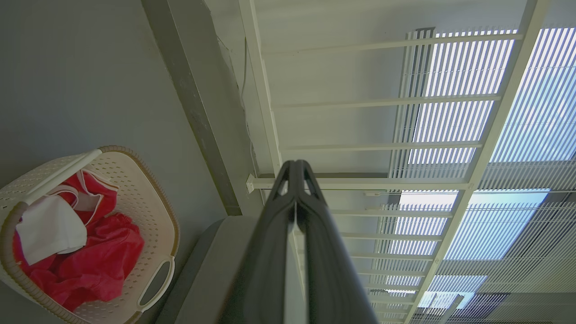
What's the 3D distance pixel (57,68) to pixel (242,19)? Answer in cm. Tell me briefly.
It's about 49.0cm.
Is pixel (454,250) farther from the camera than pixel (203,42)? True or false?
true
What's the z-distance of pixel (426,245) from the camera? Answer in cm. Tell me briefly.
126.9cm, roughly.
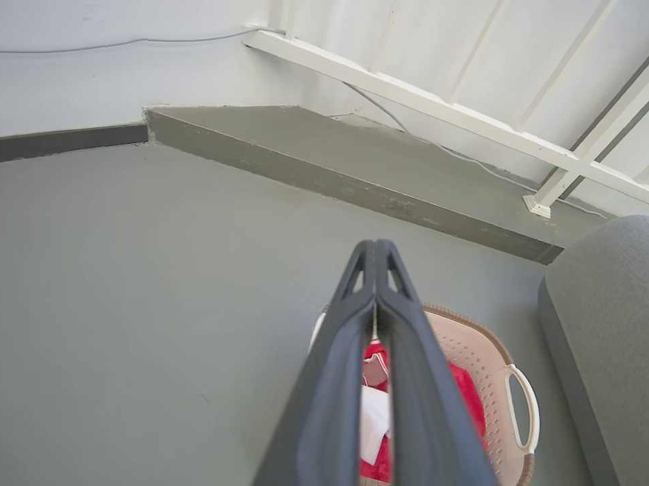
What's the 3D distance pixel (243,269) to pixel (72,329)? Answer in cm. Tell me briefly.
It's about 24.7cm.
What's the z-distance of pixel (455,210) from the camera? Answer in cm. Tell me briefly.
78.2cm, roughly.
